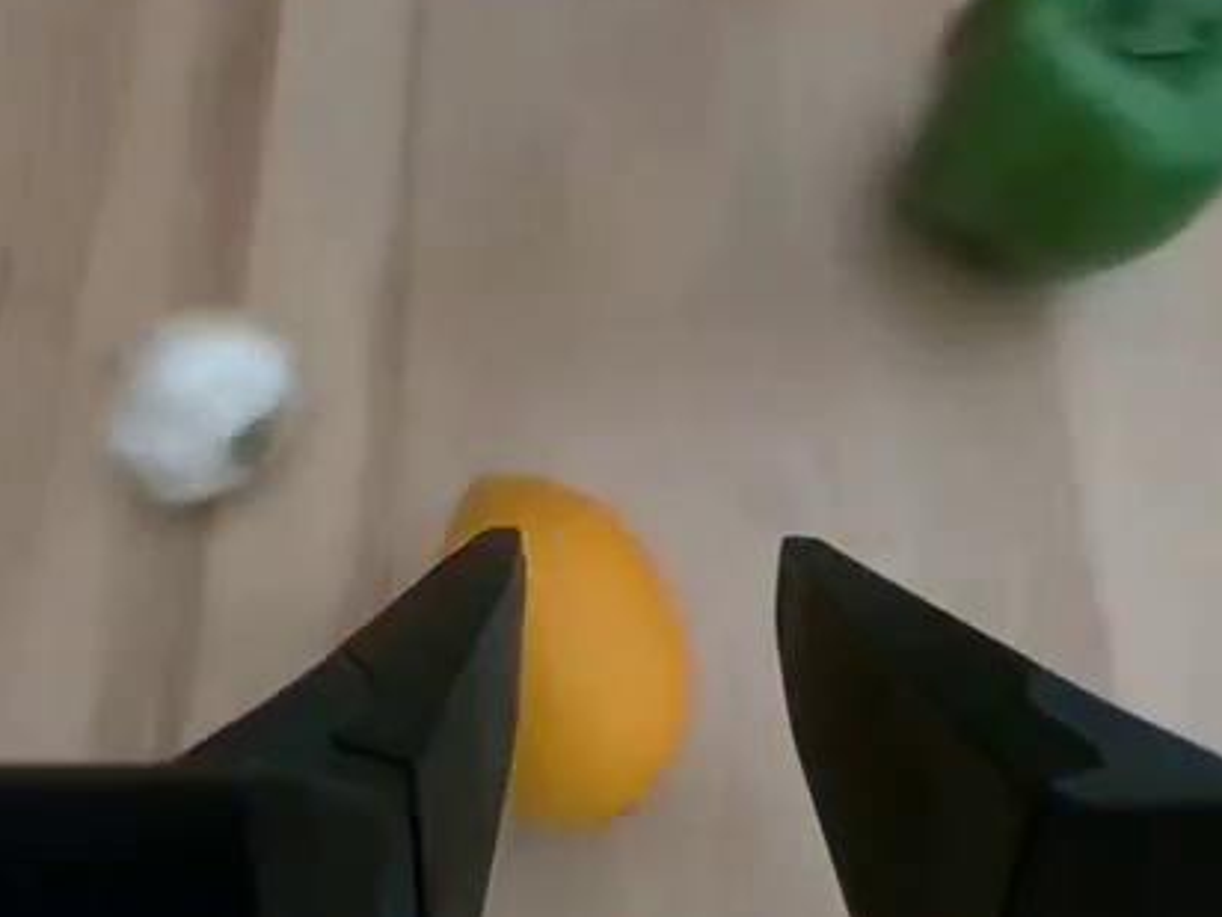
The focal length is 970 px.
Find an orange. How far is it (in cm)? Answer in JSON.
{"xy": [606, 642], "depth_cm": 19.7}
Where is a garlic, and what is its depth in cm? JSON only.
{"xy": [203, 399], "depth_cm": 22.5}
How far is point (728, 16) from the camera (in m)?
0.315
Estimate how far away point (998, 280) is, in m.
0.283
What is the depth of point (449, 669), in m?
0.070
